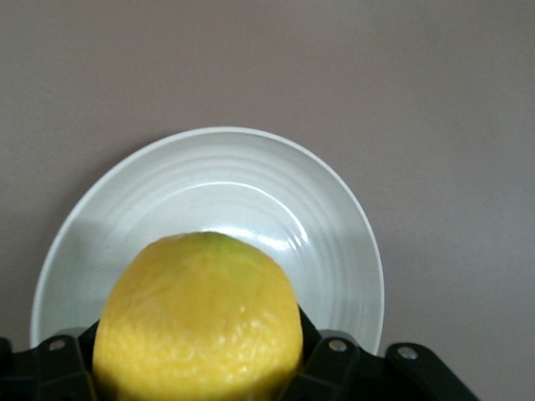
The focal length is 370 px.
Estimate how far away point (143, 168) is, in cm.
18.6
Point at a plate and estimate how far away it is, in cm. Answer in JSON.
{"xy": [248, 184], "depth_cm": 21.9}
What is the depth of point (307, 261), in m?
0.230
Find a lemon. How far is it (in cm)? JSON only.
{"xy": [200, 320], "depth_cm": 9.1}
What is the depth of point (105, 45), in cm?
20.5
